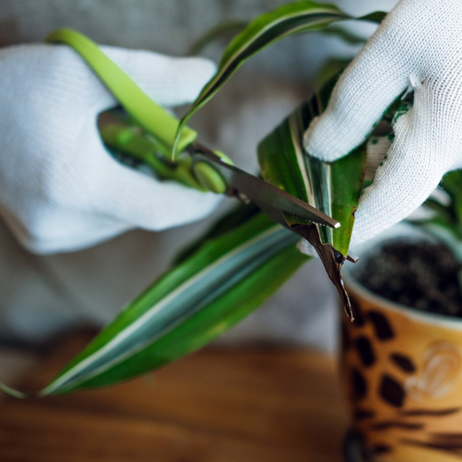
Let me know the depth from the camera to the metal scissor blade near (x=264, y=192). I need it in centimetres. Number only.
27.1
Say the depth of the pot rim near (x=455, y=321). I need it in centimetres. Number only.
33.8
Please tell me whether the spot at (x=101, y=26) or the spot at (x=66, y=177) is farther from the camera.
spot at (x=101, y=26)
